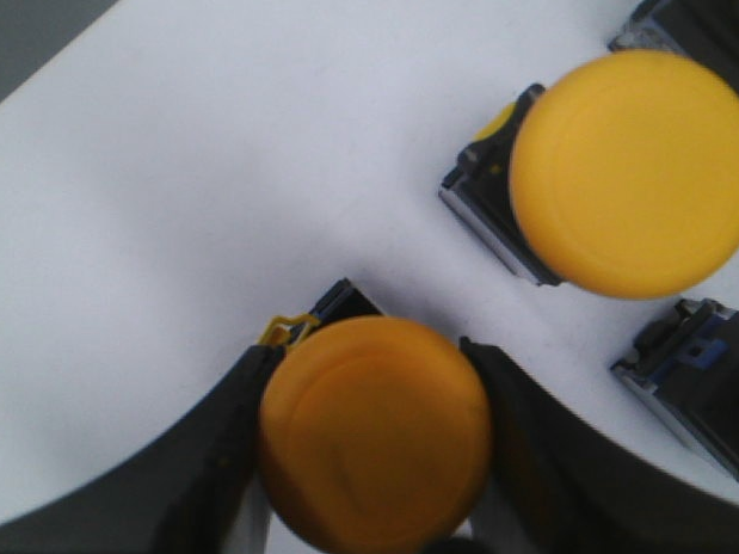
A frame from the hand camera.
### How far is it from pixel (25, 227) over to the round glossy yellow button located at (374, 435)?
Approximately 0.123m.

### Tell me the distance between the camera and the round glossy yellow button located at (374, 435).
Approximately 0.093m.

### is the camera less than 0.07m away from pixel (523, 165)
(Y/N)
N.

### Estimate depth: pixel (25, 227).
Approximately 0.161m.

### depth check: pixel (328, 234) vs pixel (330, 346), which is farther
Pixel (328, 234).

